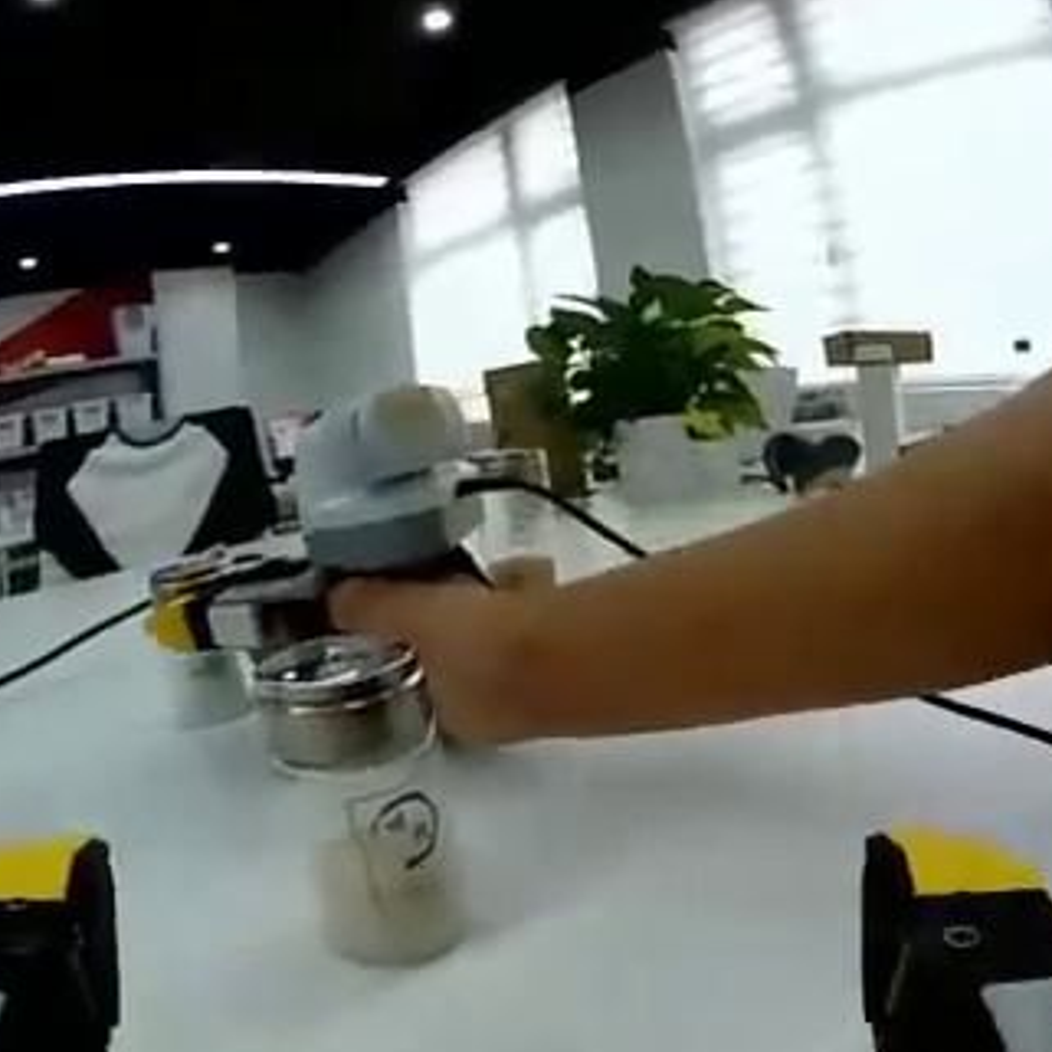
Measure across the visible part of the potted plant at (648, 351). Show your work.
Physical size ~ 29.2 cm
Edge pixels: (595, 298), (729, 433)
Size in the image = sqrt((729 - 595)**2 + (433 - 298)**2) = 190 px
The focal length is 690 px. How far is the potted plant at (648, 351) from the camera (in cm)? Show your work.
Distance from the camera = focal length * physical size / size in the image = 690 * 29.2 / 190 = 106.0 cm
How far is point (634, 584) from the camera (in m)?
0.219
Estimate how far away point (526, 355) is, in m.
3.580
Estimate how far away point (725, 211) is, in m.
2.451
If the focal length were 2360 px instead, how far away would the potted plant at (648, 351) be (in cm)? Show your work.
Distance from the camera = focal length * physical size / size in the image = 2360 * 29.2 / 190 = 362.7 cm
